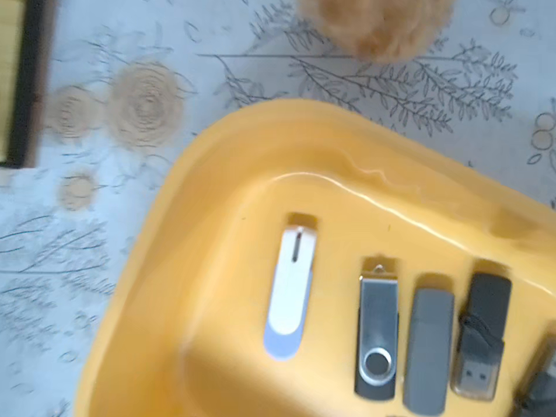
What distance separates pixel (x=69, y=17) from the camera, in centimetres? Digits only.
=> 20
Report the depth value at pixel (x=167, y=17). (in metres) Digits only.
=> 0.20
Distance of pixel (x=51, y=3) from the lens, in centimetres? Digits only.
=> 20
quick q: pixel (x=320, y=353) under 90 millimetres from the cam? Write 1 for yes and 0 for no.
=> 0
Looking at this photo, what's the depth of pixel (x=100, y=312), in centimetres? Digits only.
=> 20
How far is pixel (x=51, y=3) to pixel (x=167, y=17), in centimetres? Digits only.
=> 6
